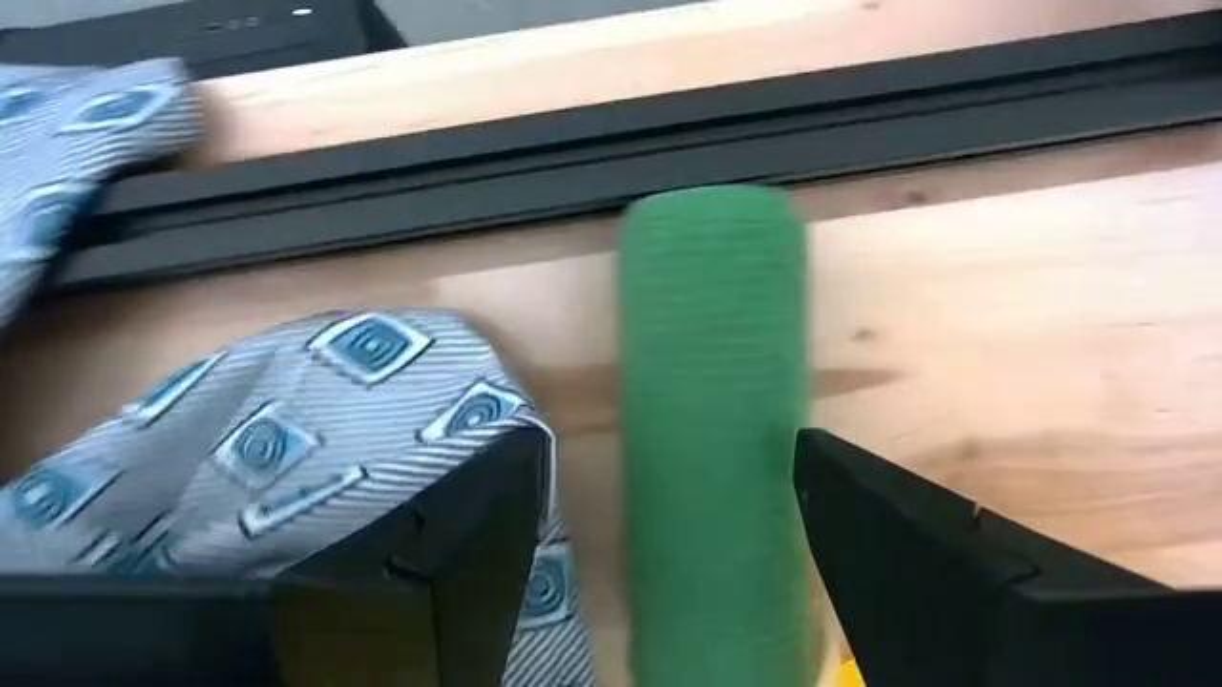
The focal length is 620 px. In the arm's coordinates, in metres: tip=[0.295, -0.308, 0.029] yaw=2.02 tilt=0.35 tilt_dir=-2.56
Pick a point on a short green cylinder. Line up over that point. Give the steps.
Short green cylinder: at (711, 420)
Where the gripper would land: (670, 448)
Offset right in the picture ≈ 0.007 m
Offset up in the picture ≈ 0.005 m
Picture right, in the arm's axes = (cos(yaw), sin(yaw)) = (cos(2.02), sin(2.02)) = (-0.434, 0.901)
Picture up, in the arm's axes = (-sin(yaw), cos(yaw)) = (-0.901, -0.434)
Move = offset right × picture right + offset up × picture up = 0.007 × (-0.434, 0.901) + 0.005 × (-0.901, -0.434) = (-0.008, 0.004) m
New position = tip + move = (0.295, -0.308) + (-0.008, 0.004) = (0.287, -0.304) m
Distance to move = √((-0.008)² + 0.004²) = 0.009 m
Lined up before the move (within 0.02 m)? 0.009 < 0.02, so yes
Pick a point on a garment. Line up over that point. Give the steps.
Garment: at (327, 430)
Where the gripper would land: (670, 448)
Offset right in the picture ≈ -0.069 m
Offset up in the picture ≈ 0.001 m
Picture right, in the arm's axes = (cos(yaw), sin(yaw)) = (cos(2.02), sin(2.02)) = (-0.434, 0.901)
Picture up, in the arm's axes = (-sin(yaw), cos(yaw)) = (-0.901, -0.434)
Move = offset right × picture right + offset up × picture up = -0.069 × (-0.434, 0.901) + 0.001 × (-0.901, -0.434) = (0.029, -0.063) m
New position = tip + move = (0.295, -0.308) + (0.029, -0.063) = (0.324, -0.371) m
Distance to move = √(0.029² + (-0.063)²) = 0.069 m
Lined up before the move (within 0.02 m)? 0.069 ≥ 0.02, so no
